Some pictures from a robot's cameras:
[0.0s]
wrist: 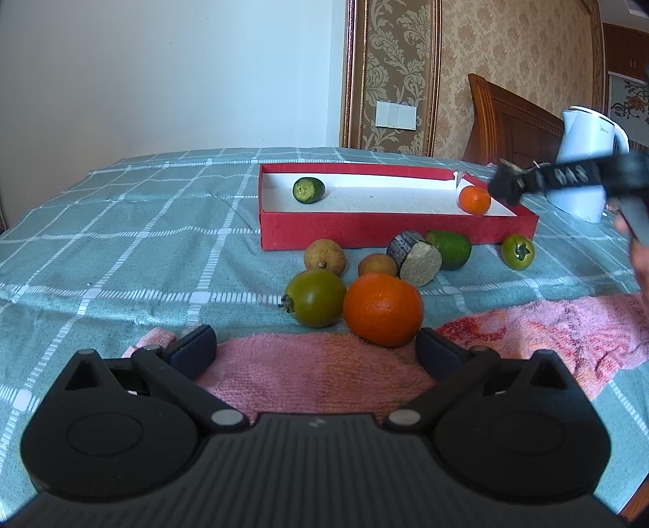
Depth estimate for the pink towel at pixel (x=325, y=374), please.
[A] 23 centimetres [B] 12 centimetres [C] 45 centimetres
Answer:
B
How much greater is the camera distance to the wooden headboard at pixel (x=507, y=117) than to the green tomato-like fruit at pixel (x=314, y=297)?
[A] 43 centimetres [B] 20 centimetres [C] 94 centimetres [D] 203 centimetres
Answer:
C
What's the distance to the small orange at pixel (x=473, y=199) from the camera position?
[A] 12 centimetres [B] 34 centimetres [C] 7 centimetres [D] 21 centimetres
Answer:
B
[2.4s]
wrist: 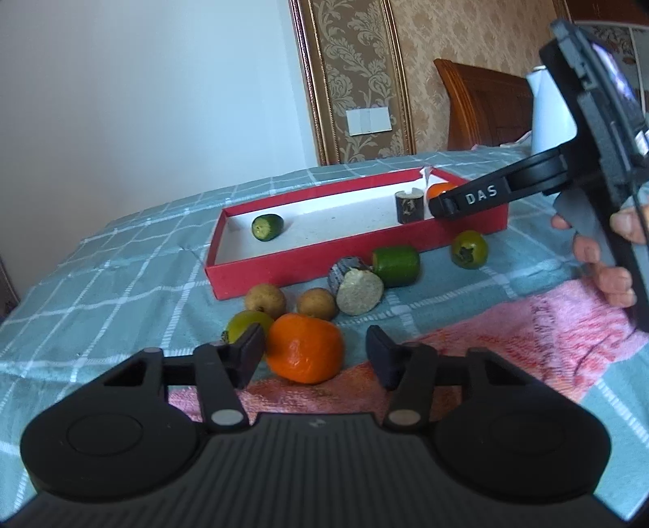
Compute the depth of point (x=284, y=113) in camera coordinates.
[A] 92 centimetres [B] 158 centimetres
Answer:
A
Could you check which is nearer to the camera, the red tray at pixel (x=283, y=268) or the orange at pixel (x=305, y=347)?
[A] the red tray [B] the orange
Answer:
B
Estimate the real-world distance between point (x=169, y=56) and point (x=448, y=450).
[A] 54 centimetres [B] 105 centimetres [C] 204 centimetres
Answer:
B
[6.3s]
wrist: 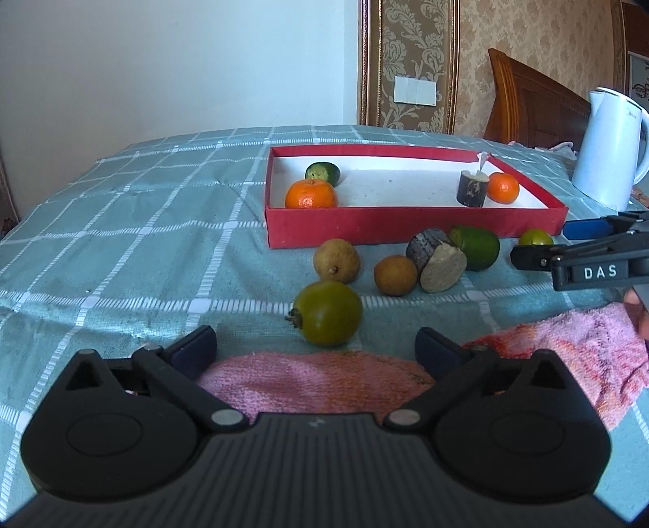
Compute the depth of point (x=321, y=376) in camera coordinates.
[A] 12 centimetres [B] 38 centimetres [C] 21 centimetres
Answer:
A
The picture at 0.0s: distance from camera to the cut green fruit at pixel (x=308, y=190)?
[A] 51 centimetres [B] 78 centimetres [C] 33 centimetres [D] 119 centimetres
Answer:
C
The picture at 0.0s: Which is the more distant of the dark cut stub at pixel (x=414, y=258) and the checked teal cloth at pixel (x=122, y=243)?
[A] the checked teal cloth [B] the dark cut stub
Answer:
A
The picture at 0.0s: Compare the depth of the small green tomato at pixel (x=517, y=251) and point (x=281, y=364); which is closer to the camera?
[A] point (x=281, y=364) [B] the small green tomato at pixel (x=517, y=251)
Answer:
A
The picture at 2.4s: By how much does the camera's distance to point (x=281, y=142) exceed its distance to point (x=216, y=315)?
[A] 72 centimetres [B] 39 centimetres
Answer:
A
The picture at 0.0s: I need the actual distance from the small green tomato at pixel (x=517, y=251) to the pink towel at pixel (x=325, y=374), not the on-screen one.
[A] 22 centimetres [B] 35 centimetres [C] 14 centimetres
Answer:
A
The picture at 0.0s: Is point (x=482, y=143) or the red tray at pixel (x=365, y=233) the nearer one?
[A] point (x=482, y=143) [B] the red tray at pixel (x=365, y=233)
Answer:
B
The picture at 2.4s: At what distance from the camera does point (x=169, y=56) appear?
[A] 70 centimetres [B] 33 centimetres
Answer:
A
